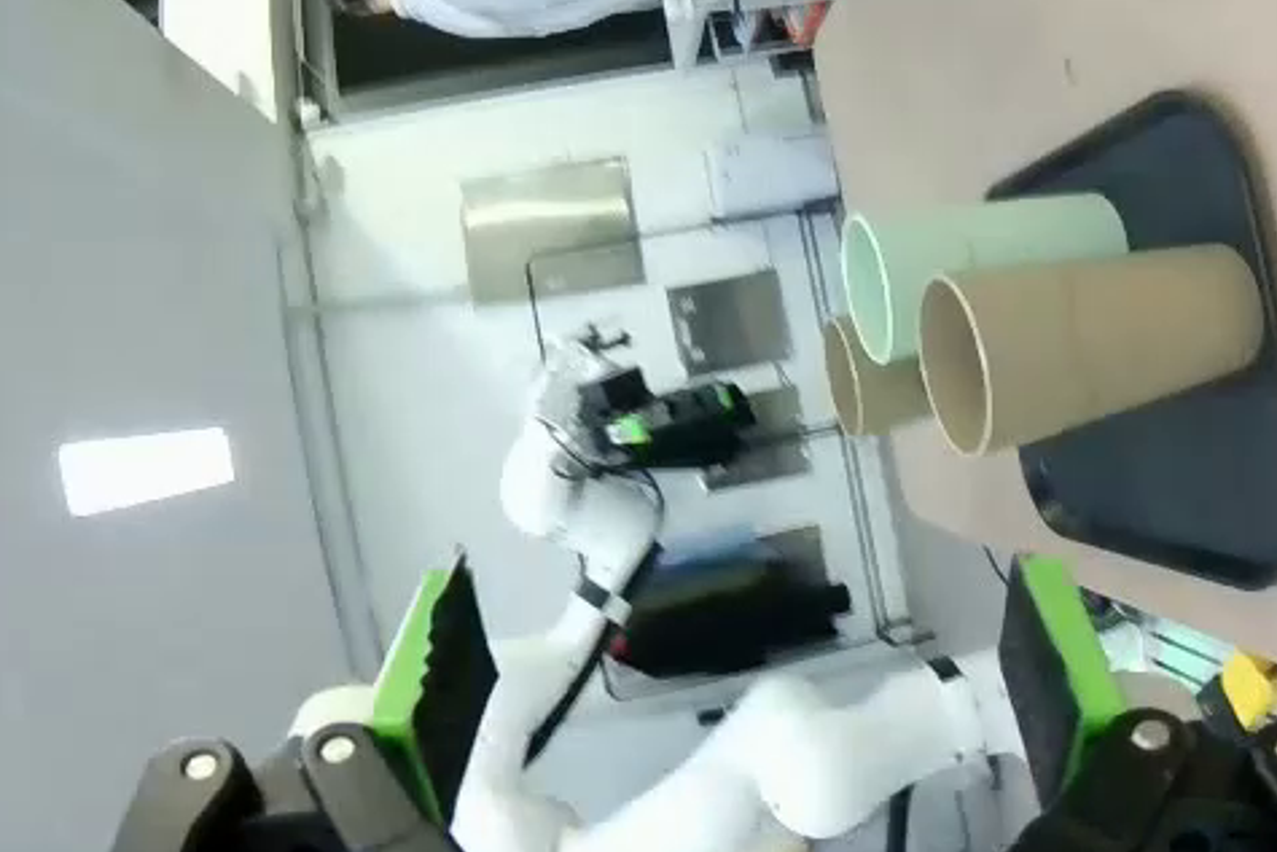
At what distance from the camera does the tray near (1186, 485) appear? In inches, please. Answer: ~20in
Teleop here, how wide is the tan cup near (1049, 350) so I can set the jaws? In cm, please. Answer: ~7cm
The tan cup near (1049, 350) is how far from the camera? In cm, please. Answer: ~40cm
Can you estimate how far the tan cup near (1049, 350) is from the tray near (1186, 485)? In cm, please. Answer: ~19cm
